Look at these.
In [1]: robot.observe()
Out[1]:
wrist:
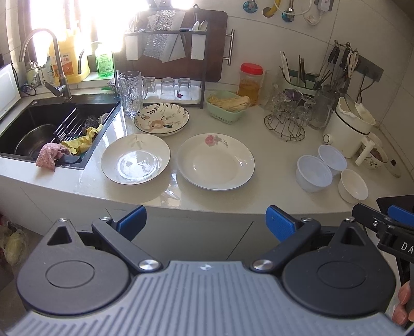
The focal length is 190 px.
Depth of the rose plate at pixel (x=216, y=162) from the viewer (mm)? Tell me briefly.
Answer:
About 529 mm.
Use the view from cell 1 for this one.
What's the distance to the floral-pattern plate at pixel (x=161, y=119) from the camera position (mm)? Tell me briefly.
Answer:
Close to 644 mm.
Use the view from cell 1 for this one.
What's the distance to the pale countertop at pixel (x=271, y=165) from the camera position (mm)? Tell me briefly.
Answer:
Maybe 547 mm.
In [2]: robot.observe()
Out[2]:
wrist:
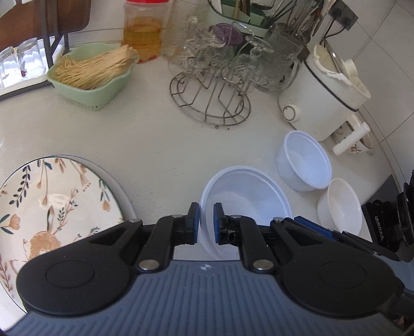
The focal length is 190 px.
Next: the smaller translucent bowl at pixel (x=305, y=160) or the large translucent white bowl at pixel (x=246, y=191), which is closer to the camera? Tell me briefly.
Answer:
The large translucent white bowl sits closer.
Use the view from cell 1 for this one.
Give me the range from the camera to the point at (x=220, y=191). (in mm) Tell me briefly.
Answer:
The point at (x=220, y=191) sits about 432 mm away.
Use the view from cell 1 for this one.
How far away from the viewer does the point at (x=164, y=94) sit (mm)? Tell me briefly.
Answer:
Around 730 mm.
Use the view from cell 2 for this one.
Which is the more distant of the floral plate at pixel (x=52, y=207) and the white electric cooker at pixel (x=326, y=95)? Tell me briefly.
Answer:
The white electric cooker is the more distant one.
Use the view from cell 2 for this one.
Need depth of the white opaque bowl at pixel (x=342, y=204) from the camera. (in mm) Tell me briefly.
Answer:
Looks like 325 mm.
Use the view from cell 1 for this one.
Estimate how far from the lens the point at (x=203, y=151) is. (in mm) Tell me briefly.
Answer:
The depth is 552 mm.
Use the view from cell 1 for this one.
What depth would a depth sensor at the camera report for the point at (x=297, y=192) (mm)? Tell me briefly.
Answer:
It's roughly 486 mm from the lens.
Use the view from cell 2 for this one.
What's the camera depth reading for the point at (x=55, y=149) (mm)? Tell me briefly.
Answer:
Estimated at 224 mm.
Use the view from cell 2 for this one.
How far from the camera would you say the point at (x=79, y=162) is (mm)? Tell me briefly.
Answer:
Its depth is about 179 mm.
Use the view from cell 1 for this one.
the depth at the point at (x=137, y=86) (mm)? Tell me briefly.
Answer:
About 579 mm from the camera.
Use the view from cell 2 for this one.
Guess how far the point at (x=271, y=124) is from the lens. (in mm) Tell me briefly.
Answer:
396 mm, roughly.
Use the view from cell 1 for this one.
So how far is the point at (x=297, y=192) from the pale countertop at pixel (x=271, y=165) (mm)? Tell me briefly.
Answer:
It's about 109 mm.
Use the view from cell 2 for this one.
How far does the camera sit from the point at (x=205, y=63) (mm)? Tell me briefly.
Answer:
320 mm from the camera.
